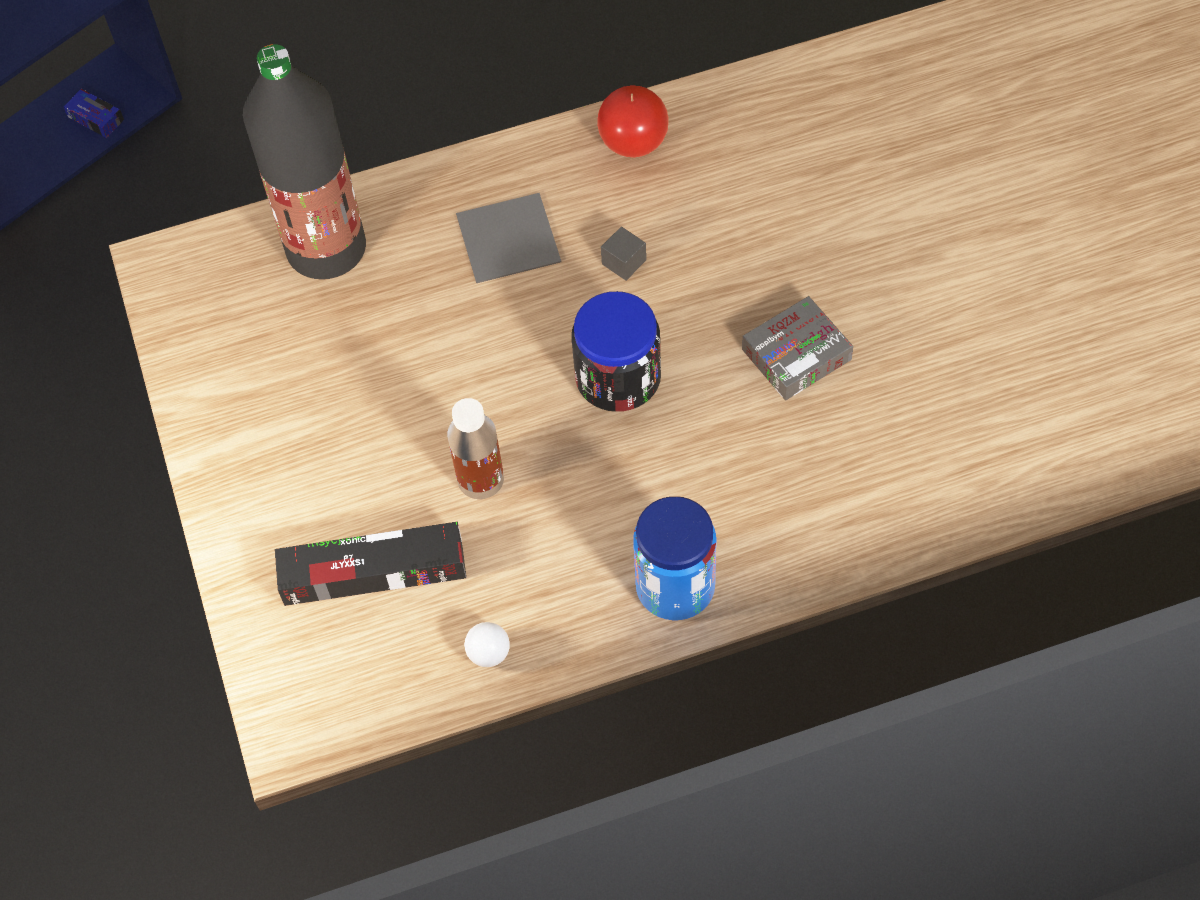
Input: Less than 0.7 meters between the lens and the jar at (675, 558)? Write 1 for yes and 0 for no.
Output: 0
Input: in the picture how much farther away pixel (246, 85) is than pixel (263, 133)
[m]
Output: 1.28
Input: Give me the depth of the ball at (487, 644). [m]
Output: 1.85
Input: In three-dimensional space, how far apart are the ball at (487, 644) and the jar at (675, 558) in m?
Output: 0.20
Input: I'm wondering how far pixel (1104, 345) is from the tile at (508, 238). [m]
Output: 0.64
